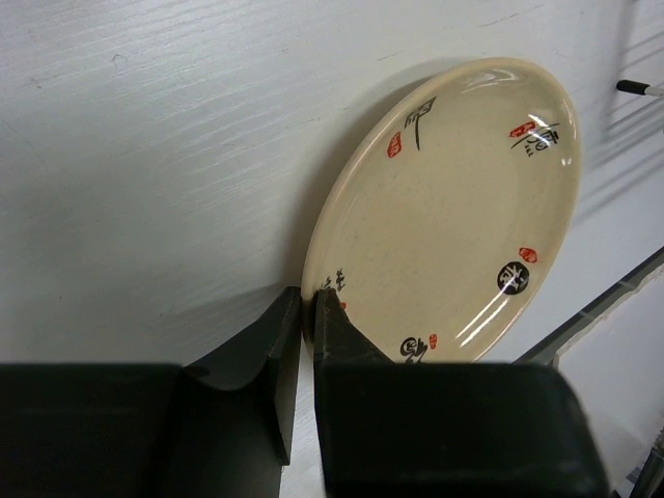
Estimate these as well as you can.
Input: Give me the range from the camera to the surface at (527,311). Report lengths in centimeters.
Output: I'd say 26.3 cm.
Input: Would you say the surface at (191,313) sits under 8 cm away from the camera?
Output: No.
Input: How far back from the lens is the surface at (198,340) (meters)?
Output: It's about 0.143 m away.
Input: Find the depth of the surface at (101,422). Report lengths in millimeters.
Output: Around 32 mm.
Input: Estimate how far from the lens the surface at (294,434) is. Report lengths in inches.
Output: Looks like 7.7 in.
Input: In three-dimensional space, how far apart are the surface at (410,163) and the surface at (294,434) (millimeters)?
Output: approx 136 mm
